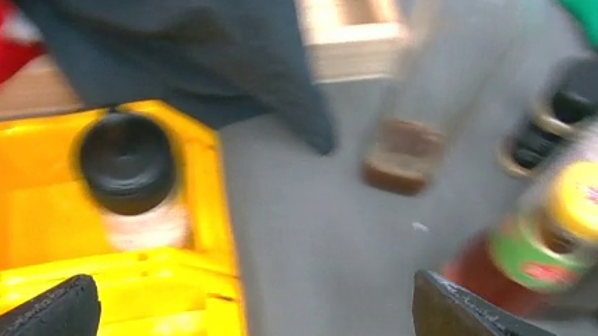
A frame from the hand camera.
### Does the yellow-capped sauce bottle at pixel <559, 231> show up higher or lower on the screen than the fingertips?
higher

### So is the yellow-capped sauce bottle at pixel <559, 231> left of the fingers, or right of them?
right

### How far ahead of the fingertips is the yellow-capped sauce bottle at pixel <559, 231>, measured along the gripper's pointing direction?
6.7cm

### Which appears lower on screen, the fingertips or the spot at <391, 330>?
the spot at <391, 330>

